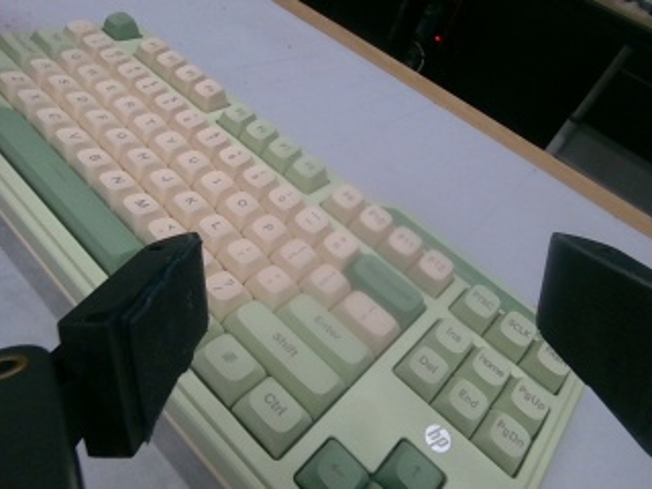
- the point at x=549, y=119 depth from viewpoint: 1547 millimeters
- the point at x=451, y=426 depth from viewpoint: 166 millimeters
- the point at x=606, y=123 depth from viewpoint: 1428 millimeters
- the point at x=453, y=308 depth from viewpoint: 204 millimeters
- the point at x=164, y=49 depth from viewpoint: 286 millimeters
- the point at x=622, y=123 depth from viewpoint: 1399 millimeters
